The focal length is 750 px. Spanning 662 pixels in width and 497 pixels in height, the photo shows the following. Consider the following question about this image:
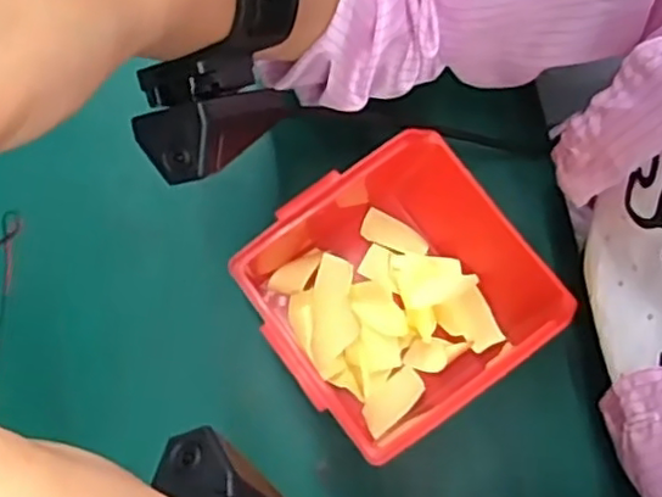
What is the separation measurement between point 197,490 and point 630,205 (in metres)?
0.216

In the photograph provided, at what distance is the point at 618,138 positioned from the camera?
29.5cm

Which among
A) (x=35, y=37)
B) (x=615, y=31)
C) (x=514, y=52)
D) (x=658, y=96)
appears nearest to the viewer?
(x=35, y=37)

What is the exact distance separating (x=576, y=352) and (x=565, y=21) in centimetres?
18.3

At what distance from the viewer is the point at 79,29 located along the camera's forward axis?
0.192 metres

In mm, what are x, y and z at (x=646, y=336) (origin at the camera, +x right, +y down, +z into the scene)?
(137, 38, 327)

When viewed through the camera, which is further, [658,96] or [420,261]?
[420,261]

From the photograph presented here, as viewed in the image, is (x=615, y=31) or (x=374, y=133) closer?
(x=615, y=31)

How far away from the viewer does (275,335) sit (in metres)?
0.354

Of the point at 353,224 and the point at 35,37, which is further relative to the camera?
the point at 353,224

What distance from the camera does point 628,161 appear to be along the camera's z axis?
29.5cm

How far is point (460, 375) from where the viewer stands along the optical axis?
405 millimetres

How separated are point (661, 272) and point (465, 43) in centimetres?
13.7

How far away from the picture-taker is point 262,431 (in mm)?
418

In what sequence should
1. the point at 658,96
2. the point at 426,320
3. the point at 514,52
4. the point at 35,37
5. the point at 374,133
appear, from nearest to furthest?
the point at 35,37, the point at 658,96, the point at 514,52, the point at 426,320, the point at 374,133

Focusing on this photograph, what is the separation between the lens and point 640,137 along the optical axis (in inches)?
11.10

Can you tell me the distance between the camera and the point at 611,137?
0.301 m

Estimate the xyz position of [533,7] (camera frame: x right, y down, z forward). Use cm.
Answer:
(8.5, -10.1, 31.7)

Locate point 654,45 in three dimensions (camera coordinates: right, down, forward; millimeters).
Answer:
(114, -71, 266)

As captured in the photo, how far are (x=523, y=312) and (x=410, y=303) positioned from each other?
0.061m

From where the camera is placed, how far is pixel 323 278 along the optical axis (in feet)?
1.344

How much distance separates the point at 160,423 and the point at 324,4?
0.237m

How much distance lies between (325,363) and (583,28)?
20.9cm
